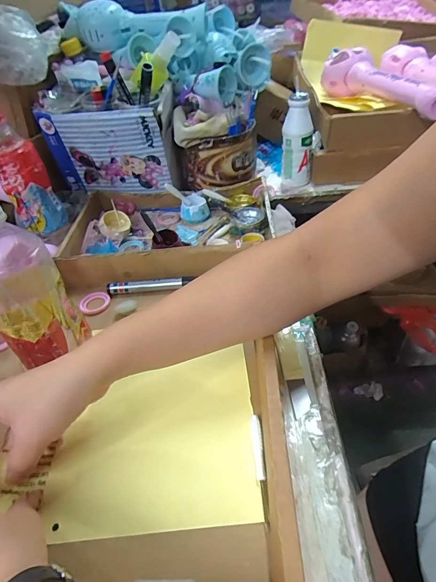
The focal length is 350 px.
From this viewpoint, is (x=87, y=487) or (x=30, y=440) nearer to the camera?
(x=30, y=440)

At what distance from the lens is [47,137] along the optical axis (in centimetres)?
52.6

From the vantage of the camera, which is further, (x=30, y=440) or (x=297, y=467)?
(x=297, y=467)

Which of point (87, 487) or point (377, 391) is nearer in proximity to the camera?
point (87, 487)

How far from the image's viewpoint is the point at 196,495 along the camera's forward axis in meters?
0.271

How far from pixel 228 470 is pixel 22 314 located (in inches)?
8.56

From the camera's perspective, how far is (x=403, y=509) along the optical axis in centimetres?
39.1

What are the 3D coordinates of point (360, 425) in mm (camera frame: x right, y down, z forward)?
(423, 400, 1051)

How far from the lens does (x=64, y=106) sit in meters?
0.513

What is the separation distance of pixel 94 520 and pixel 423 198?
1.067ft

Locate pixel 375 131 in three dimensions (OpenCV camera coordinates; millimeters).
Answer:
(257, -260, 574)

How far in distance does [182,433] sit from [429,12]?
1.412 metres

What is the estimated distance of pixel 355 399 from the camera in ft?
3.587

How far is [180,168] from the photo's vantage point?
60.4 cm

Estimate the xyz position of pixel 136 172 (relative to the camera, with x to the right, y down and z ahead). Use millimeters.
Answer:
(-128, -186, 555)

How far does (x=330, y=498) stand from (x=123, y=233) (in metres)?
0.416

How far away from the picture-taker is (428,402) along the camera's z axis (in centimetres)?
104.5

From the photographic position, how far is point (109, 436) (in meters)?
0.309

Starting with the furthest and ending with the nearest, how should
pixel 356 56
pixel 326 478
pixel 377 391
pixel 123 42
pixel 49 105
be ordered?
pixel 377 391 > pixel 356 56 > pixel 123 42 > pixel 49 105 > pixel 326 478

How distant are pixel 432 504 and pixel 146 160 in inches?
21.42

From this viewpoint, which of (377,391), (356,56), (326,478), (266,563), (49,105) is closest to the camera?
(266,563)

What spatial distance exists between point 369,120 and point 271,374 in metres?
0.483

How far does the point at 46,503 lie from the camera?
27.3 cm
